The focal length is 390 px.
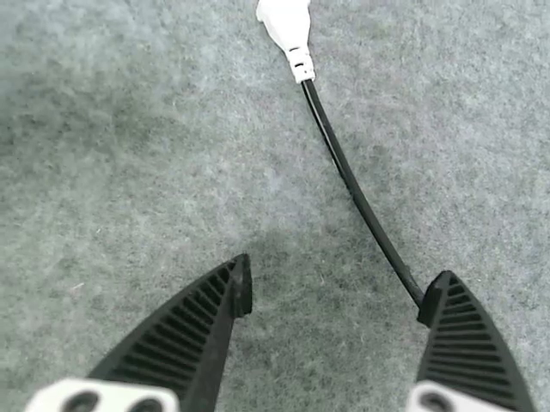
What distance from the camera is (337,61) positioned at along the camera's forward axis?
185mm

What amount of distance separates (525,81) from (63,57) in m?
0.233

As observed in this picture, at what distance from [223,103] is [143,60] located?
0.036 meters

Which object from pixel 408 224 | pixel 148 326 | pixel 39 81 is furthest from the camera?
pixel 408 224

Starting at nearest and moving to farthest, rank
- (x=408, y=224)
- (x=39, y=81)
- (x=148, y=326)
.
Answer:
(x=148, y=326)
(x=39, y=81)
(x=408, y=224)

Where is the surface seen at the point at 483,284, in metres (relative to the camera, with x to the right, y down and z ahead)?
(0.101, 0.039, 0.187)

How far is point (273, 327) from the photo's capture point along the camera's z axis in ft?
0.508

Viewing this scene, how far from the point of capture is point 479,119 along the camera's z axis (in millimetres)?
204

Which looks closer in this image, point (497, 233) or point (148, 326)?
point (148, 326)

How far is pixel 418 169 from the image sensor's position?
18.8 centimetres

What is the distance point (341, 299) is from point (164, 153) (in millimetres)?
95

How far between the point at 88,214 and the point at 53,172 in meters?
0.020

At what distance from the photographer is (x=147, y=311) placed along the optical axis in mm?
142

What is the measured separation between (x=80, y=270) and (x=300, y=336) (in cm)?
8.7

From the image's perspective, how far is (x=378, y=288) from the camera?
171 mm

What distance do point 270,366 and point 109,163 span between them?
0.099 m

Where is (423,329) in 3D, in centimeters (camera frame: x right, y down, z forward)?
(6.7, 5.6, 17.3)

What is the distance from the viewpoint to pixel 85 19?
0.508 ft

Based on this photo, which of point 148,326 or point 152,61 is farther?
point 152,61

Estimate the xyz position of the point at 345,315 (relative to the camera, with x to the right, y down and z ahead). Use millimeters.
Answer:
(31, 48, 164)

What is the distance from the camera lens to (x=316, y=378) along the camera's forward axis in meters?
0.156

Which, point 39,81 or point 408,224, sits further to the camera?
point 408,224

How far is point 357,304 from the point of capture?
6.55 inches
